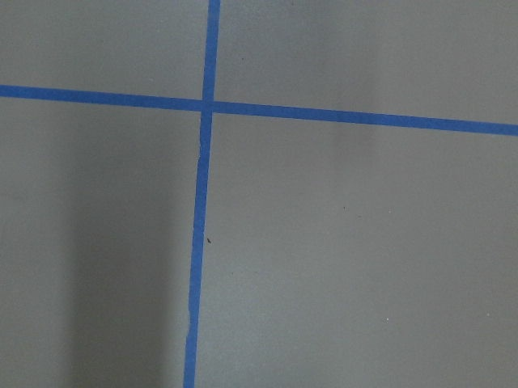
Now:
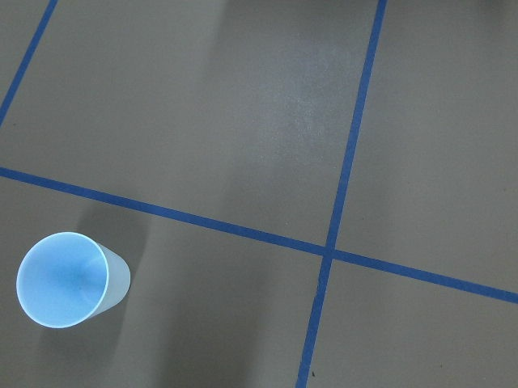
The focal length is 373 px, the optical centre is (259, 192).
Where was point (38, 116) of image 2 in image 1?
out of view
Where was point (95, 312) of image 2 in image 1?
out of view
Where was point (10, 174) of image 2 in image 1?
out of view
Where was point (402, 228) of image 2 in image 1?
[290, 64]
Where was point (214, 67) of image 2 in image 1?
out of view
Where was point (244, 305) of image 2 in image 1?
[120, 181]
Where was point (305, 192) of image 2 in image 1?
[169, 38]
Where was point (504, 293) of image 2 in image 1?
[407, 121]
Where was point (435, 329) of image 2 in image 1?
[334, 171]
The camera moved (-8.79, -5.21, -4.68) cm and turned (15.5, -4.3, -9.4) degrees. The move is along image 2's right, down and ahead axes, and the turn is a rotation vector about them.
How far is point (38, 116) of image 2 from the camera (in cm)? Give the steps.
In image 1: out of view, so can't triangulate
Depth by eye ≈ 43.1 cm
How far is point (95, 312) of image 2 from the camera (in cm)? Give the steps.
In image 1: out of view, so can't triangulate
Depth by eye ≈ 31.4 cm
